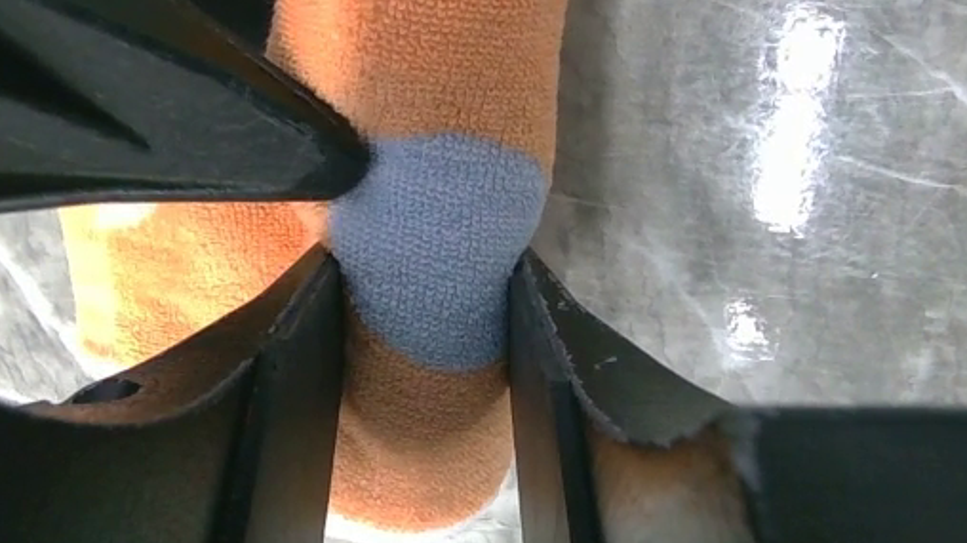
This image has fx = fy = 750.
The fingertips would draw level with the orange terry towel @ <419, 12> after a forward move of 0.010 meters.
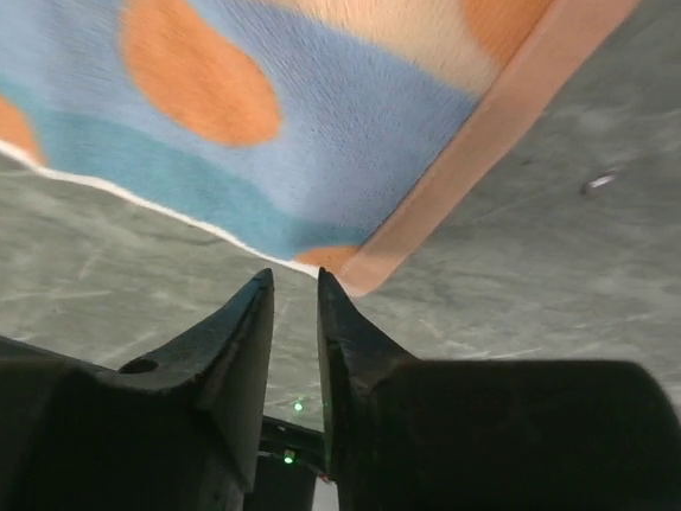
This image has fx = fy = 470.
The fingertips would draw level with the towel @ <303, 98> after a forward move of 0.021 meters.
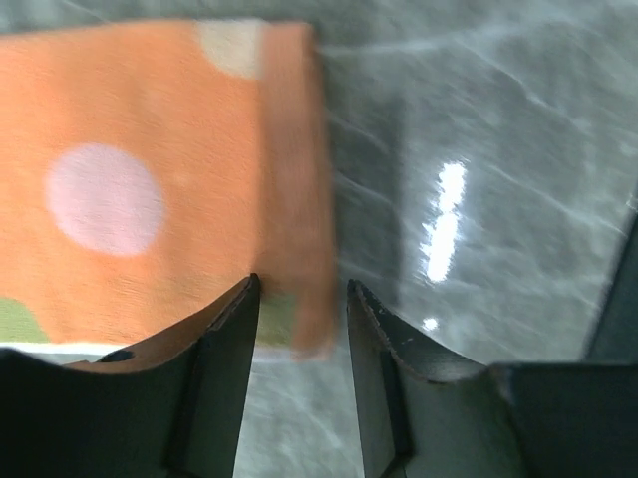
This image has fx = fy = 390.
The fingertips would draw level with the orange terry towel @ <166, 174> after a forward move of 0.025 meters.
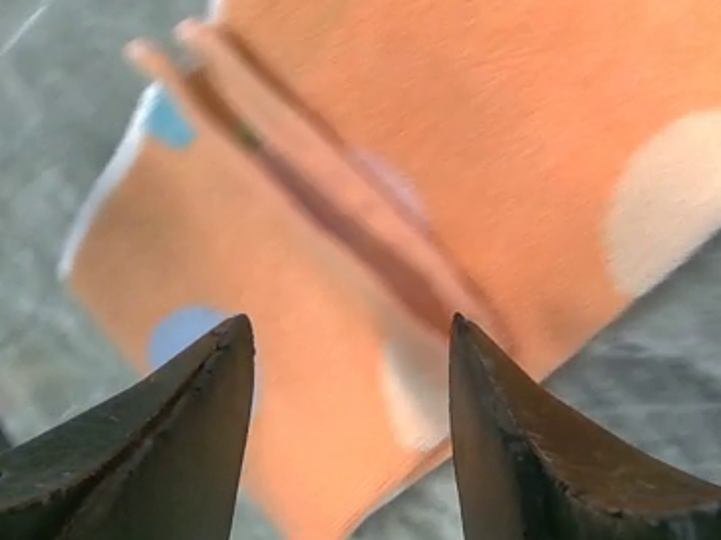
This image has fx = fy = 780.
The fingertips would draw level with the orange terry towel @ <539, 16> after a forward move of 0.051 meters.
